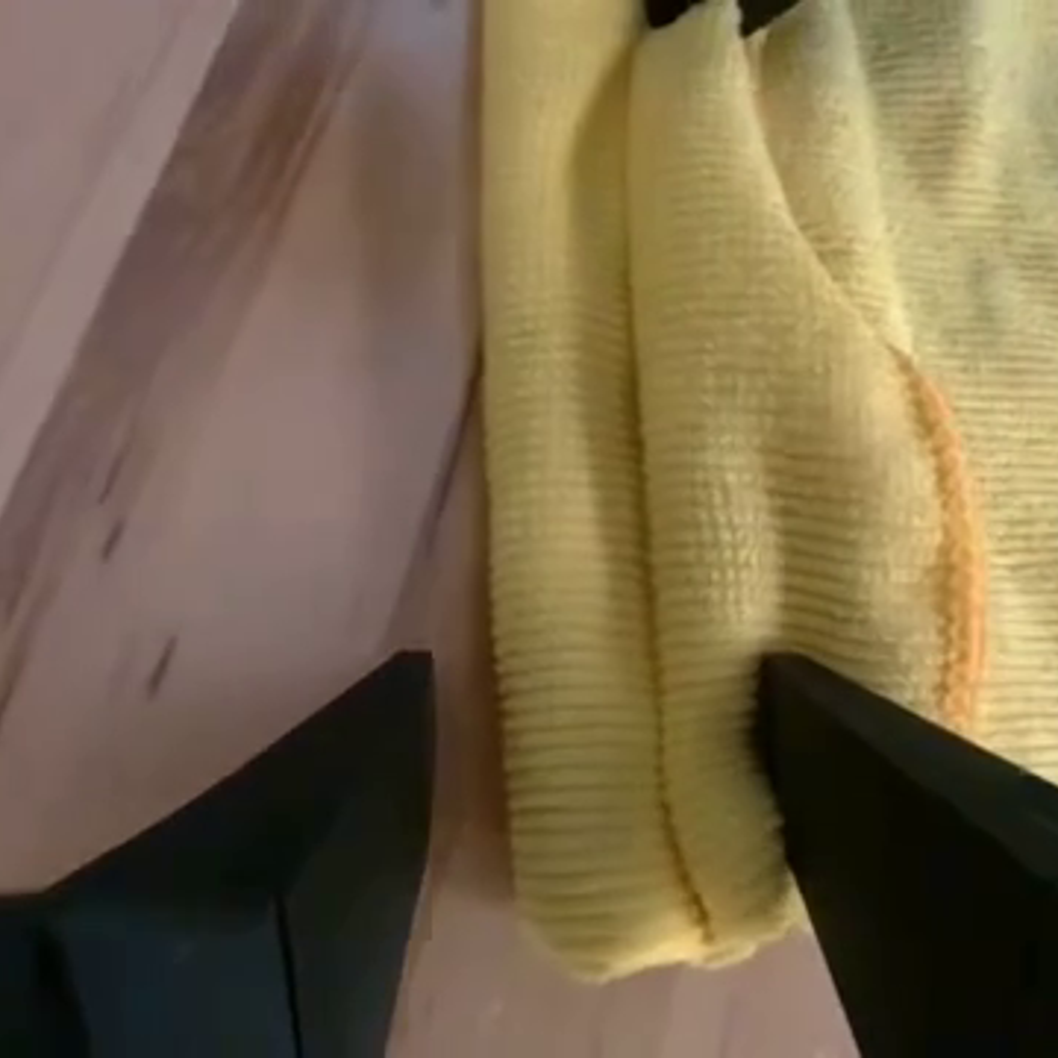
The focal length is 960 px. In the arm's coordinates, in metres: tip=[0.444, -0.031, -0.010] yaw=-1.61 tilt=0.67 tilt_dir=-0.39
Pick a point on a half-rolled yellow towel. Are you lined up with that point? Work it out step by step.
Half-rolled yellow towel: at (797, 530)
Spot straight below the gripper: (599, 694)
Gap right in the picture ≈ 0.020 m
Gap up in the picture ≈ 0.018 m
Picture right, in the arm's axes = (cos(yaw), sin(yaw)) = (cos(-1.61), sin(-1.61)) = (-0.039, -0.999)
Picture up, in the arm's axes = (-sin(yaw), cos(yaw)) = (0.999, -0.039)
Move = gap right × picture right + gap up × picture up = 0.020 × (-0.039, -0.999) + 0.018 × (0.999, -0.039) = (0.017, -0.021) m
New position = tip + move = (0.444, -0.031) + (0.017, -0.021) = (0.461, -0.052) m
Distance to move = √(0.017² + (-0.021)²) = 0.027 m
Lined up (within 0.02 m)? 0.027 ≥ 0.02, so no
